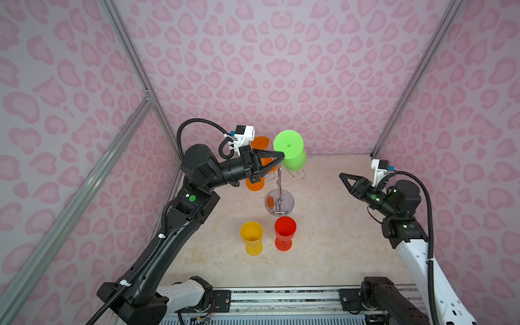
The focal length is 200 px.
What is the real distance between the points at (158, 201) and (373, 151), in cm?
125.3
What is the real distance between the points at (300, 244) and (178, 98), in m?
0.888
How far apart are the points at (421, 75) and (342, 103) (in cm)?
32.7
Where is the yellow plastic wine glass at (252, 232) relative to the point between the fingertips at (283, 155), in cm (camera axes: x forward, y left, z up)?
30.3, 10.1, -27.9
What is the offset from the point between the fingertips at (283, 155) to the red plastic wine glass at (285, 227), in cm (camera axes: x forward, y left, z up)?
26.7, -2.9, -25.0
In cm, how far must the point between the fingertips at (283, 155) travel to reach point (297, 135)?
6.0
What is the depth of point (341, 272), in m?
0.815
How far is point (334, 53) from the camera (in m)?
0.845
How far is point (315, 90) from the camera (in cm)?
96.0
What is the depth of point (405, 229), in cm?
52.4
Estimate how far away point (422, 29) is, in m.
0.775
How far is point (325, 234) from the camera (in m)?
0.918
